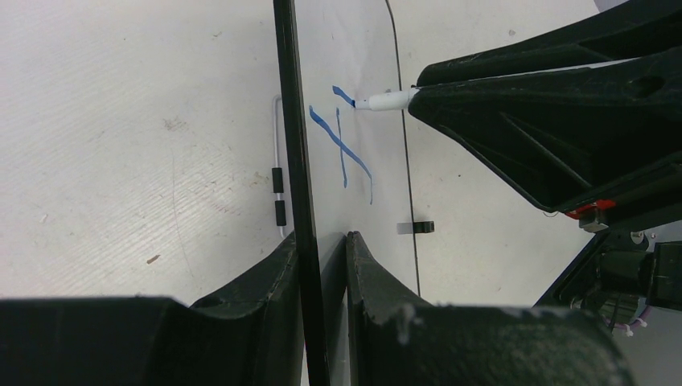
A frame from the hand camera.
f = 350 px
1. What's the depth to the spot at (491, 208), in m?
approx. 0.458 m
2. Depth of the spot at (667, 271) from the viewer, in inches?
approx. 16.5 in
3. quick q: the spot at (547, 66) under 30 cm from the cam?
yes
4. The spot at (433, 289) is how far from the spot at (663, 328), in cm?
approx. 44.1 cm
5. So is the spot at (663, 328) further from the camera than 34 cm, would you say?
yes
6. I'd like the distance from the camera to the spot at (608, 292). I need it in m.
approx. 0.502 m
